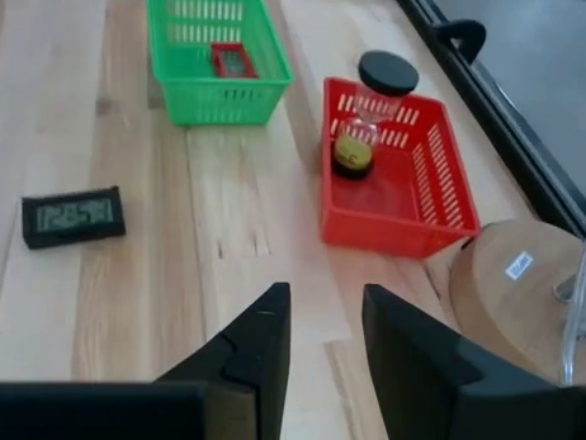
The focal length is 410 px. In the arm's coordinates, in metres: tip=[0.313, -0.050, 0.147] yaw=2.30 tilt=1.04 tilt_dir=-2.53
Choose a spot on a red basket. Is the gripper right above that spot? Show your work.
Red basket: pixel (397, 165)
Going straight down, the gripper lands at: (248, 434)
Error right in the picture ≈ 0.127 m
Error up in the picture ≈ 0.241 m
Picture right, in the arm's axes = (cos(yaw), sin(yaw)) = (cos(2.30), sin(2.30)) = (-0.666, 0.746)
Picture up, in the arm's axes = (-sin(yaw), cos(yaw)) = (-0.746, -0.666)
Move = error right × picture right + error up × picture up = 0.127 × (-0.666, 0.746) + 0.241 × (-0.746, -0.666) = (-0.264, -0.066) m
New position = tip + move = (0.313, -0.050) + (-0.264, -0.066) = (0.049, -0.116) m
Distance to move = √((-0.264)² + (-0.066)²) = 0.272 m
Lined up (within 0.02 m)? 0.272 ≥ 0.02, so no
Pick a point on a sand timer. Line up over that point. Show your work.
Sand timer: pixel (371, 121)
Going straight down, the gripper lands at: (248, 434)
Error right in the picture ≈ 0.078 m
Error up in the picture ≈ 0.227 m
Picture right, in the arm's axes = (cos(yaw), sin(yaw)) = (cos(2.30), sin(2.30)) = (-0.666, 0.746)
Picture up, in the arm's axes = (-sin(yaw), cos(yaw)) = (-0.746, -0.666)
Move = error right × picture right + error up × picture up = 0.078 × (-0.666, 0.746) + 0.227 × (-0.746, -0.666) = (-0.221, -0.093) m
New position = tip + move = (0.313, -0.050) + (-0.221, -0.093) = (0.092, -0.143) m
Distance to move = √((-0.221)² + (-0.093)²) = 0.240 m
Lined up before the move (within 0.02 m)? 0.240 ≥ 0.02, so no
